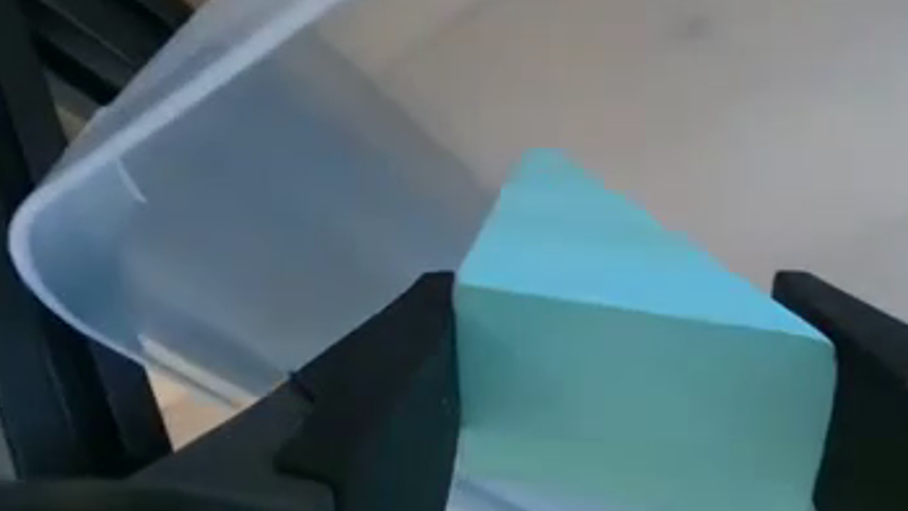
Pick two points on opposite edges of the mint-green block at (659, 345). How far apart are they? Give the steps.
Physical size ≈ 3.9 cm
Edge pixels: (454, 300), (834, 385)
Apparent size = sqrt((834 - 454)^2 + (385 - 300)^2) = 389 px
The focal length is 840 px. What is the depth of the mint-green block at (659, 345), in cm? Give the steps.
Depth = focal length * physical size / apparent size = 840 * 3.9 / 389 = 8.4 cm
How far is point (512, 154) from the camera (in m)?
0.175
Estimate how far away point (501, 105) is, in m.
0.167
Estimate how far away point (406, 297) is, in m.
0.095
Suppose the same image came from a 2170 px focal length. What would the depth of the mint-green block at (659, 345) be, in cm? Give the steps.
Depth = focal length * physical size / apparent size = 2170 * 3.9 / 389 = 21.8 cm
